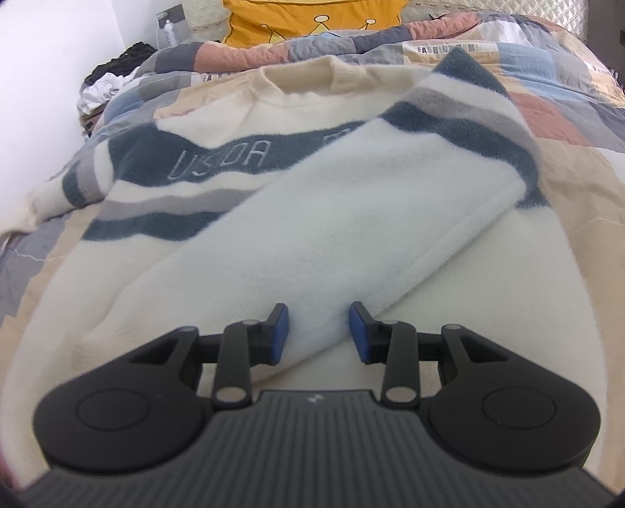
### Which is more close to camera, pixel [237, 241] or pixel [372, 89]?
Pixel [237, 241].

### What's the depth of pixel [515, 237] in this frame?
~16.4 cm.

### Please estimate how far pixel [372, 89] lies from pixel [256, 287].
~37.2 cm.

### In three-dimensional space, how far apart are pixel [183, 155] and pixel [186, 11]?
~113.5 cm.

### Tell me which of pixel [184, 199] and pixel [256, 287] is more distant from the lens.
Pixel [184, 199].

